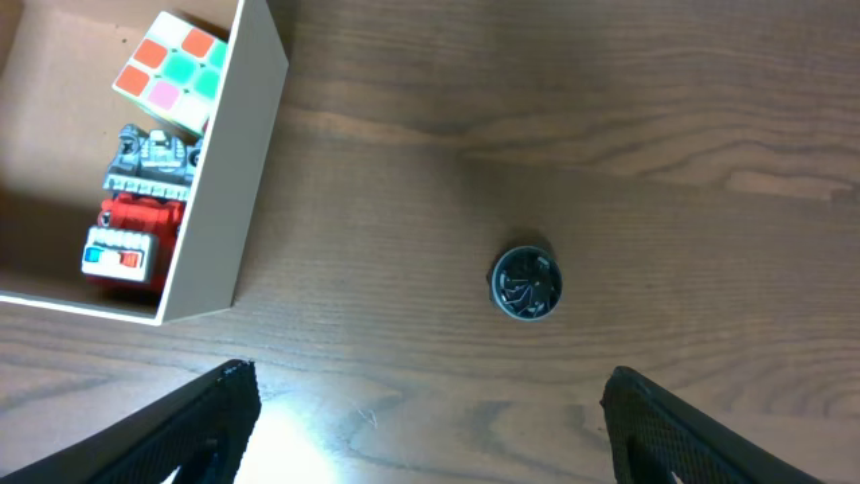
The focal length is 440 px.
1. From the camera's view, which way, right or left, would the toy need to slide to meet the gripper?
right
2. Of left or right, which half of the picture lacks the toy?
right
